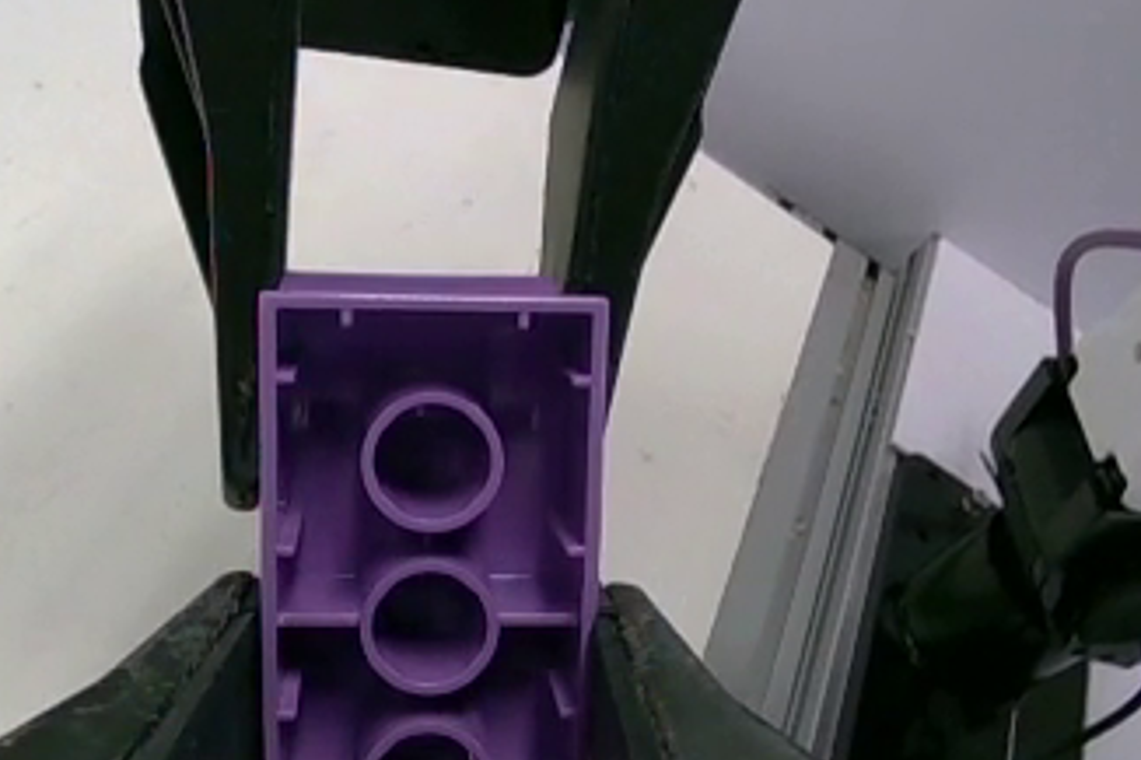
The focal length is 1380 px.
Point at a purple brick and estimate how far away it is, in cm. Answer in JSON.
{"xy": [432, 408], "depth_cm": 12.9}
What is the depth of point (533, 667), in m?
0.137
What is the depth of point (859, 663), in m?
0.527
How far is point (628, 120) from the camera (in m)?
0.156
